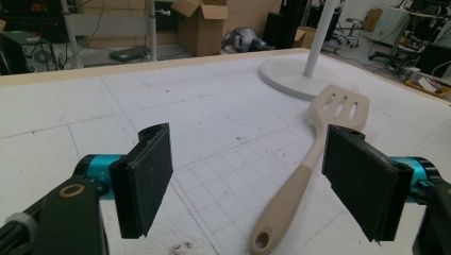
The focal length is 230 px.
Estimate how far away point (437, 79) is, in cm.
278.9
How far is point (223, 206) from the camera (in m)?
0.209
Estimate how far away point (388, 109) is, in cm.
42.7
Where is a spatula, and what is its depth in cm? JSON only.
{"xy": [350, 103], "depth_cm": 35.3}
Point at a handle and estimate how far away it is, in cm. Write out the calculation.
Location: (274, 220)
Edges: (268, 204), (293, 218)
Apparent size = √((293 - 268)² + (218 - 204)²) = 29 px
Actual size ≈ 2.4 cm
Distance = focal length × actual size / apparent size = 230 × 2.4 / 29 = 19.0 cm
